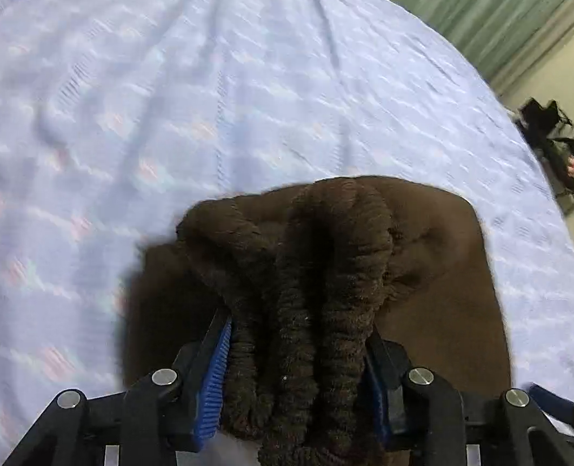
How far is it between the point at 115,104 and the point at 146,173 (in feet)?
0.279

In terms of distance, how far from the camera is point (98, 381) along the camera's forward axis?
0.161 meters

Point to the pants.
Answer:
[436, 295]

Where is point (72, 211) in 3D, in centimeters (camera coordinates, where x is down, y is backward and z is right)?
(-1.4, -20.0, -15.2)

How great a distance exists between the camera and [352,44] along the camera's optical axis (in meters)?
0.517

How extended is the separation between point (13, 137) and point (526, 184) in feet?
2.865

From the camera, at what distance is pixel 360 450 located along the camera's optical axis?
3.21 inches

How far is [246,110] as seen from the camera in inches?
12.41

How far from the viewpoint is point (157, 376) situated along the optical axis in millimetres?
74

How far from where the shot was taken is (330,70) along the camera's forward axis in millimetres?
428

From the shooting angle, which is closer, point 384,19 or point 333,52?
point 333,52

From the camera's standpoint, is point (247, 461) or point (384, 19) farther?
point (384, 19)

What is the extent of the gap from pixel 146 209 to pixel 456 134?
0.525 metres

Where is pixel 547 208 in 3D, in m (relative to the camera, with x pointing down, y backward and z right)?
(-0.057, -0.626, 0.637)

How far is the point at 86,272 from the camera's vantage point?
188 millimetres

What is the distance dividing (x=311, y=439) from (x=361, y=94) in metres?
0.440

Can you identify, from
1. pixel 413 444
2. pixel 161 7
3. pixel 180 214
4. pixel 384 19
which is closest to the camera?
pixel 413 444

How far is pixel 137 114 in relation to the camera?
0.853ft
